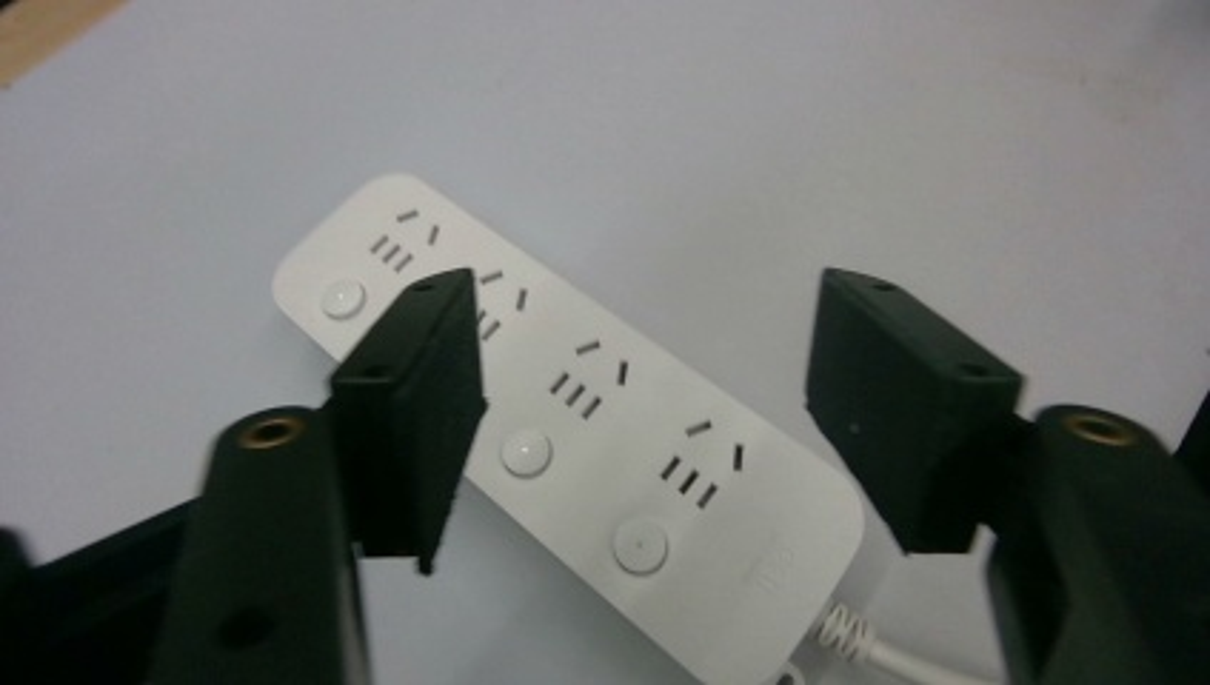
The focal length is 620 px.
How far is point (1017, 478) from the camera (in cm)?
7.4
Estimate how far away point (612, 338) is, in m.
0.194
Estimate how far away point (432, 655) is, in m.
0.187
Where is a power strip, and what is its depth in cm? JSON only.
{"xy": [686, 506], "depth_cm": 17.0}
